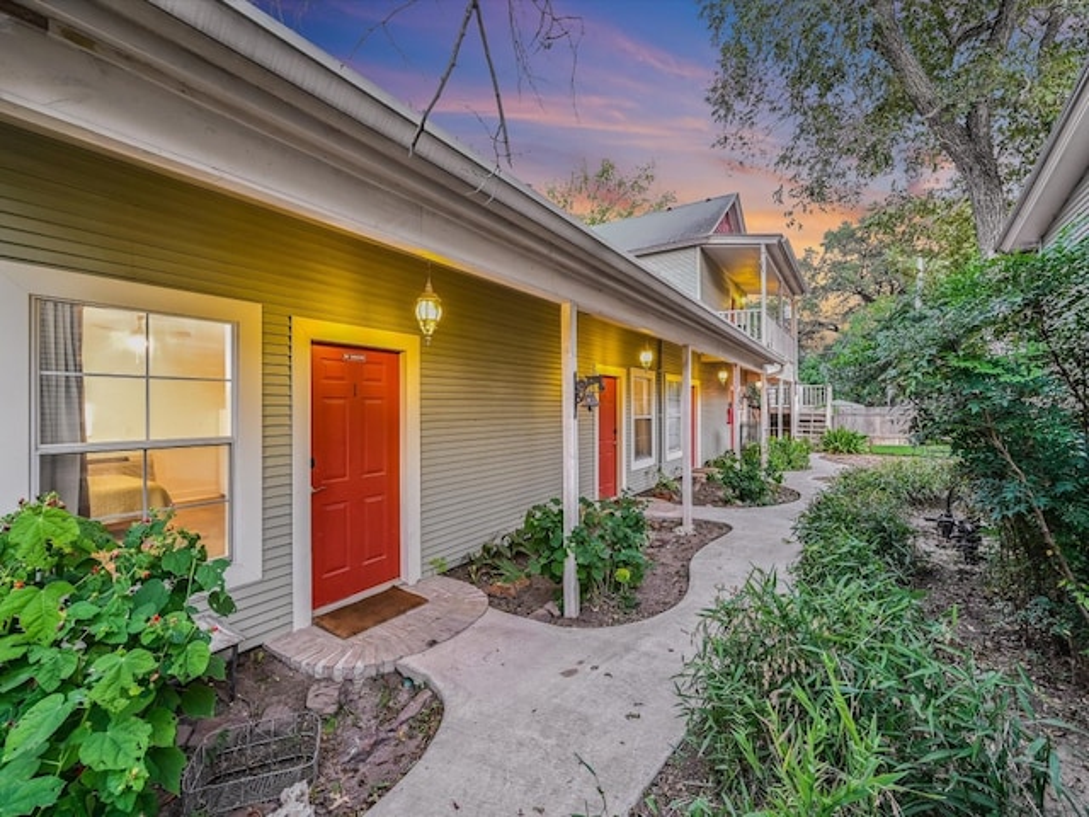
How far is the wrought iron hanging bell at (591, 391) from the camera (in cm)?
418.2
